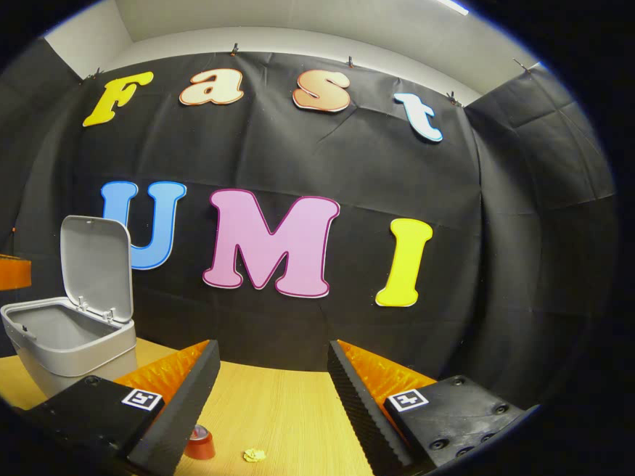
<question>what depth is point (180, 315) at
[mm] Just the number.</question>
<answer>599</answer>
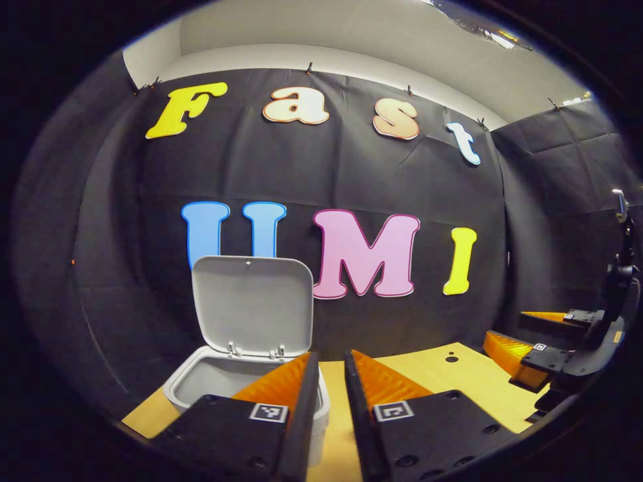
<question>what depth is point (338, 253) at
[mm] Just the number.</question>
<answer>628</answer>
